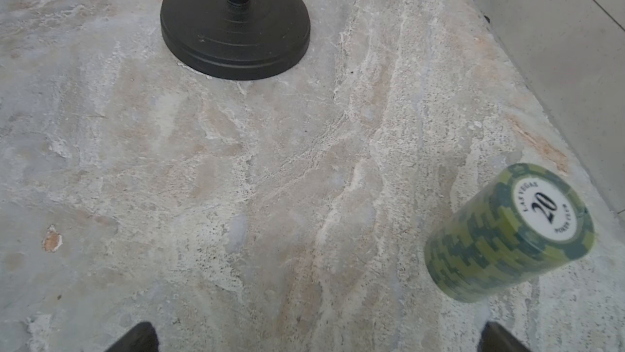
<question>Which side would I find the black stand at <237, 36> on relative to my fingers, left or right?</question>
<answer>left</answer>
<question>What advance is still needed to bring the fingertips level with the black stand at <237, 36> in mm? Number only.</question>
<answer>187</answer>
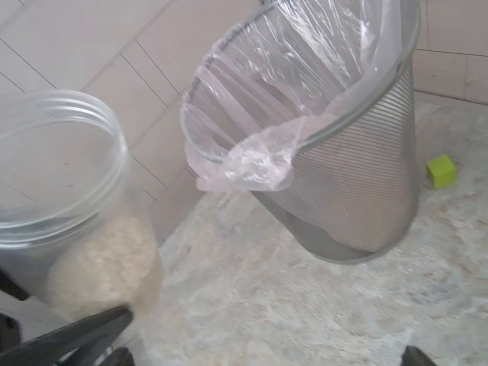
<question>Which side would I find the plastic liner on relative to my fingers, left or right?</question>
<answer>right</answer>
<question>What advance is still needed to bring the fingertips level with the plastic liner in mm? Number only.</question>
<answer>391</answer>
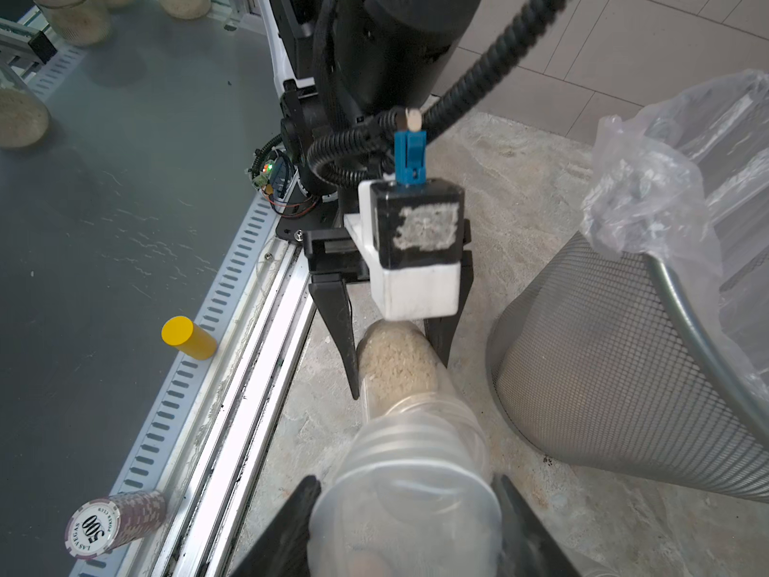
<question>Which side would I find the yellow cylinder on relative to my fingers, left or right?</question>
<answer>left</answer>
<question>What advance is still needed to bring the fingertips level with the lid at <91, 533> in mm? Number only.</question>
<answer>97</answer>
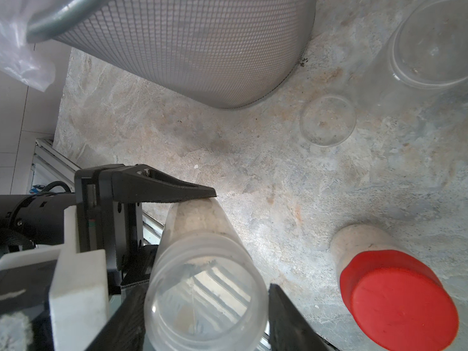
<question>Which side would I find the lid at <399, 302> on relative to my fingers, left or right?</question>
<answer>right</answer>
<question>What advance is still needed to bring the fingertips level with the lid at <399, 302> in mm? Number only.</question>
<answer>45</answer>
